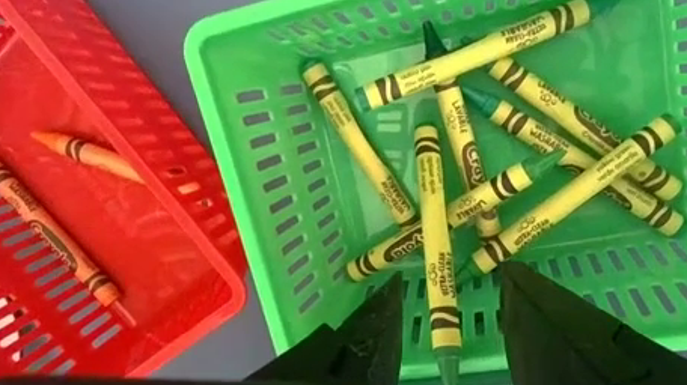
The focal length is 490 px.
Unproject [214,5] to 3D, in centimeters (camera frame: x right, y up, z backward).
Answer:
(-4.8, 7.0, -18.9)

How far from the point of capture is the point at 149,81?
0.200 m

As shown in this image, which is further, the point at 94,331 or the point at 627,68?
the point at 94,331

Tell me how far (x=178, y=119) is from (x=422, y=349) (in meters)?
0.127

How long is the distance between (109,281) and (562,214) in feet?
0.630

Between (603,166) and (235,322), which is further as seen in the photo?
(235,322)

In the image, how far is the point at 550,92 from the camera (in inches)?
6.18

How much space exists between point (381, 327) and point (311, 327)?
9.7cm

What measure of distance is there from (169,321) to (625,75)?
0.196 metres

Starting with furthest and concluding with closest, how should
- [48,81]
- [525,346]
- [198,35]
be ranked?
[48,81] > [198,35] > [525,346]

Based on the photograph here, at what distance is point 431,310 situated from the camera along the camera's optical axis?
0.143 metres

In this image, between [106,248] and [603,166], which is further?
[106,248]

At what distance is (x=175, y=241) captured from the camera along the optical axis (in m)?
0.218

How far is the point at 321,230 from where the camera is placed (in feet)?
0.588

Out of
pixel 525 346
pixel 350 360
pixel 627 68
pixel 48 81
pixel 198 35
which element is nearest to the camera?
pixel 350 360

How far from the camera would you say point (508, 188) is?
15.5cm

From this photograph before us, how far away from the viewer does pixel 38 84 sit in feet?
0.701

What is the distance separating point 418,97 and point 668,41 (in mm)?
85

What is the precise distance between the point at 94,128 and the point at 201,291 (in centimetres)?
8.0

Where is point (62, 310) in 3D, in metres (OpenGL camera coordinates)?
(-0.118, -0.050, -0.218)

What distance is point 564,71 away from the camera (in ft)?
0.531

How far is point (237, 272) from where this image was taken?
151 mm

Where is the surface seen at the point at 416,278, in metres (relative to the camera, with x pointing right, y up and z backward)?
(0.029, -0.034, -0.187)
